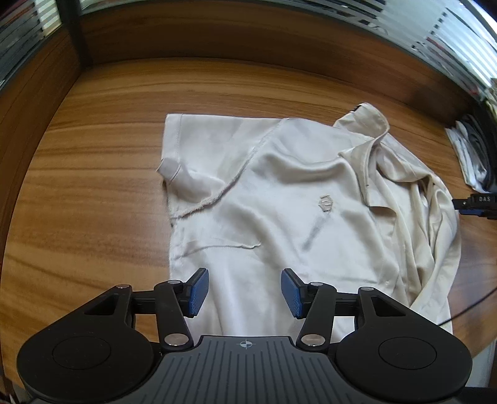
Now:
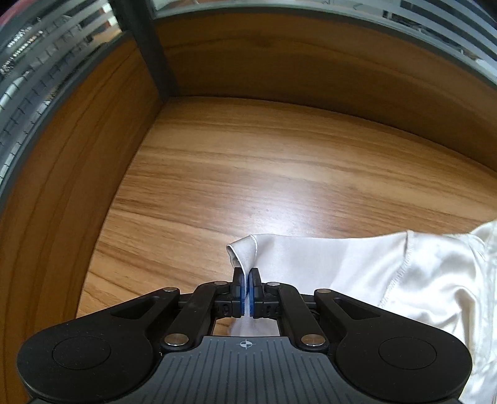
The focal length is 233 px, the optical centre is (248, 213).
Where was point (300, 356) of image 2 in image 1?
on the gripper
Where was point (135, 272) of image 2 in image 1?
[57, 132]
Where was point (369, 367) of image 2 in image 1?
on the gripper
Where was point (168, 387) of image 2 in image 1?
on the gripper
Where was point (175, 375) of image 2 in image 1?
on the gripper
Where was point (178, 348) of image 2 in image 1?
on the gripper
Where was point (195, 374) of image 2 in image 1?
on the gripper
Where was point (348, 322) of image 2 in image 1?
on the gripper
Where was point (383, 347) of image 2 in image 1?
on the gripper
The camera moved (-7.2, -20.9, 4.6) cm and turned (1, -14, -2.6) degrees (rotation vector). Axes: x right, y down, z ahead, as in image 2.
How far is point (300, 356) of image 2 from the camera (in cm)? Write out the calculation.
Same point in image 1: it moves with the camera, so can't triangulate
Estimated depth ≈ 5.2 cm
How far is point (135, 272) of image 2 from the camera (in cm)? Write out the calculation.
Same point in image 1: (57, 132)
Lens distortion: too large to triangulate
Estimated depth ≈ 26.9 cm
